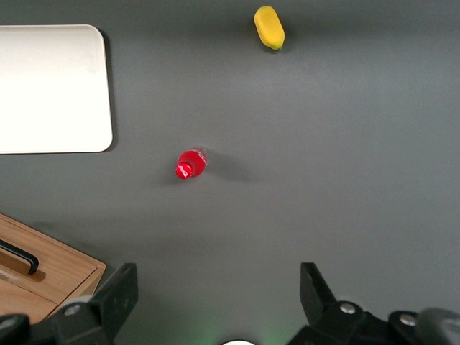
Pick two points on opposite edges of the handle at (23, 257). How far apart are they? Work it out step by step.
True size: about 7.9 cm
Edge pixels: (8, 243), (37, 269)
Apparent size = sqrt((37 - 8)^2 + (269 - 243)^2) = 39 px
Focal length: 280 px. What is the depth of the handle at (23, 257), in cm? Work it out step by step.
Distance from the camera = focal length * true size / apparent size = 280 * 7.9 / 39 = 56.7 cm
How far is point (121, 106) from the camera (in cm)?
61.9
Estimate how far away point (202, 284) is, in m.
0.70
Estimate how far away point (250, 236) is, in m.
0.68
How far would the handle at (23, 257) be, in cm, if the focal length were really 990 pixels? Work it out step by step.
Distance from the camera = focal length * true size / apparent size = 990 * 7.9 / 39 = 200.5 cm
